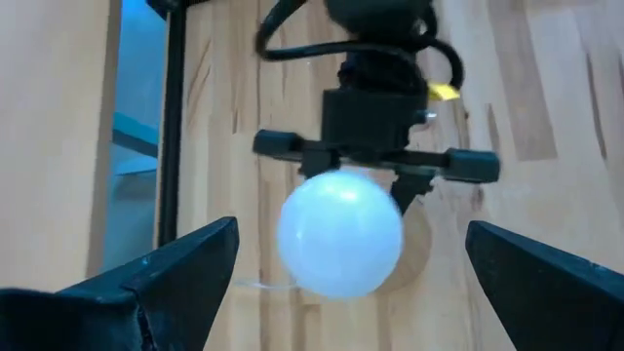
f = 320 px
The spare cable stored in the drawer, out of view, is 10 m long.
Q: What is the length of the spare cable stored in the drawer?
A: 10 m
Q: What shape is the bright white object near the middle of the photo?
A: Round, like a ball
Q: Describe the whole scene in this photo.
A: A glowing white ball sits over a light wooden surface made of joined strips, next to a black mechanical device with a cable. Dark gripper fingers reach in from the lower left and right. A blue area shows past a dark edge on the left.
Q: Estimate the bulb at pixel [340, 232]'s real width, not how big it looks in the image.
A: 6.1 cm
